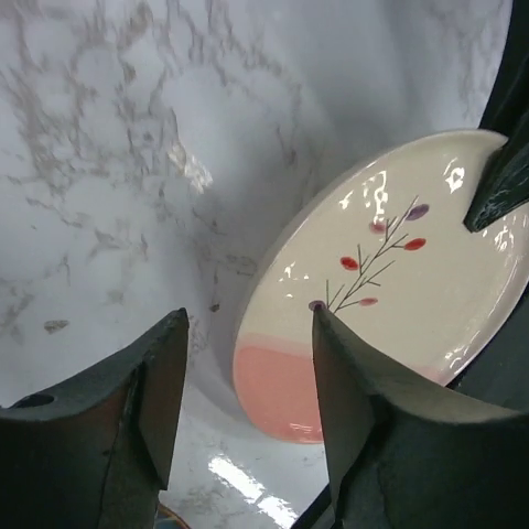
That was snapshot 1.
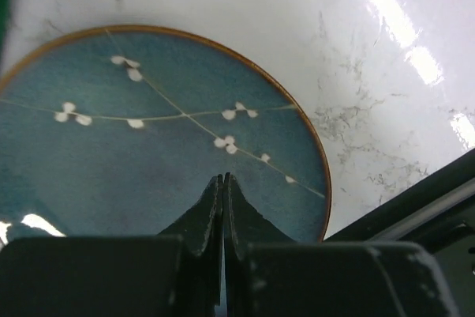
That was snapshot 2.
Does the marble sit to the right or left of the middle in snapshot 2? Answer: right
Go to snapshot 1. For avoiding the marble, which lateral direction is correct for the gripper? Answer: right
